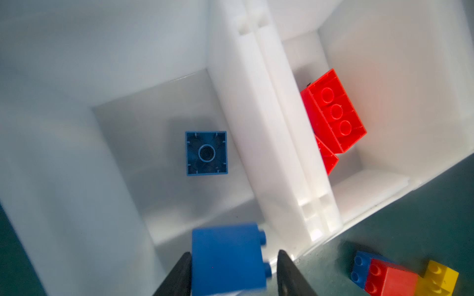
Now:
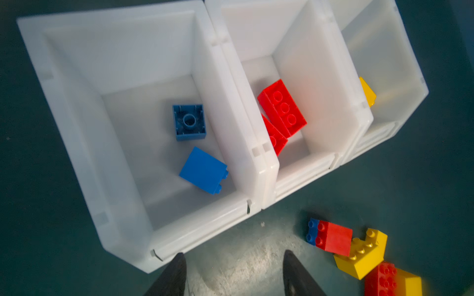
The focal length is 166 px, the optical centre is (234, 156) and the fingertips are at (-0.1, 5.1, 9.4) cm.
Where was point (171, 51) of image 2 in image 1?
[178, 43]
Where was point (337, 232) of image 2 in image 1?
[399, 281]
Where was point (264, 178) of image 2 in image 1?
[317, 244]
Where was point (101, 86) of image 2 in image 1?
[89, 98]
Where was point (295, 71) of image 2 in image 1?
[353, 57]
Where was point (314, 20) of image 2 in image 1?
out of view
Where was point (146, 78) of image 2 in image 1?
[147, 81]
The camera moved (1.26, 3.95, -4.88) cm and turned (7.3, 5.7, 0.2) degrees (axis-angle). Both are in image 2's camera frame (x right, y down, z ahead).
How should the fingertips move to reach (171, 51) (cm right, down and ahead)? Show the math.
Match in image 1: (178, 43)
Lens distortion: small, but non-square pixels can throw off triangulation
Depth by eye ≈ 16.0 cm
Right of the camera ≈ -6.0 cm
Down from the camera ≈ -9.4 cm
From the fingertips = (right, down, depth) - fingertips = (-6.0, -9.4, 16.0) - (-0.1, 5.1, 9.4) = (-5.9, -14.5, 6.6) cm
Between the fingers? no
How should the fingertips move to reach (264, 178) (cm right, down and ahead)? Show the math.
Match in image 1: (317, 244)
Lens distortion: small
With the camera's turn undone = (317, 244) rotated by (-7.3, -5.7, -0.2) degrees = (303, 268)
Disparity in y = 268 - 178 = 90 px
Pixels from centre = 268 - 156 = 112 px
Depth = (focal length × move down - pixels from centre × move ahead) / disparity = (166 × 3.95 - 112 × (-4.88)) / 90 = (655.7 - (-546.56)) / 90 = 1202.26 / 90 = 13.4 cm
Right of the camera ≈ 2.4 cm
Down from the camera ≈ 1.6 cm
From the fingertips = (right, down, depth) - fingertips = (2.4, 1.6, 13.4) - (-0.1, 5.1, 9.4) = (2.5, -3.5, 4.0) cm
Between the fingers? no
